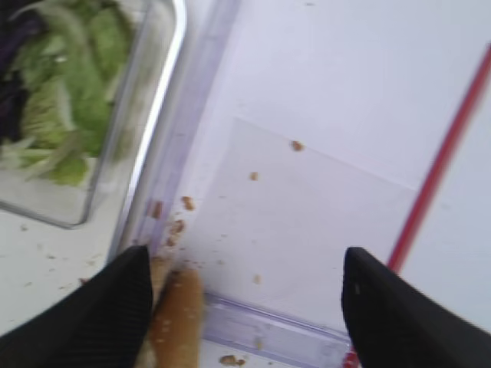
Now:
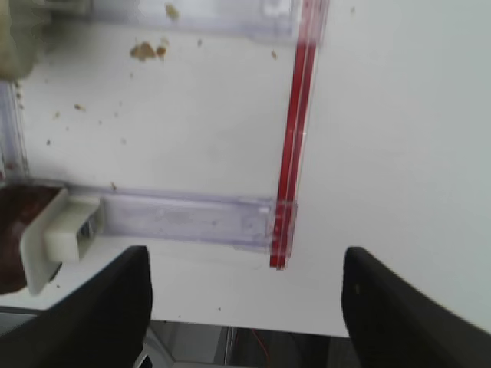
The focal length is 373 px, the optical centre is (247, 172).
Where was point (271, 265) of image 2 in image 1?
out of view
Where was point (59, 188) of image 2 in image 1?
out of view
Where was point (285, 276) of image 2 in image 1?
out of view
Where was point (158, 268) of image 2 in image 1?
out of view
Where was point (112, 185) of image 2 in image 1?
out of view
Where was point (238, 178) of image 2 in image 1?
out of view
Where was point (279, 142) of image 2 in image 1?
out of view
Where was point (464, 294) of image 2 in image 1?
out of view
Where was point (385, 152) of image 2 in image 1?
out of view
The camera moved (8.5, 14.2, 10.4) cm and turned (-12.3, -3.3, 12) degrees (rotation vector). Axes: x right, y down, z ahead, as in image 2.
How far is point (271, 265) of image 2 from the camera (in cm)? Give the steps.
Same point in image 1: out of view, so can't triangulate
Depth by eye ≈ 25.0 cm
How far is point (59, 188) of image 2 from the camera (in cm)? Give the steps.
Same point in image 1: out of view, so can't triangulate
Depth by eye ≈ 21.7 cm
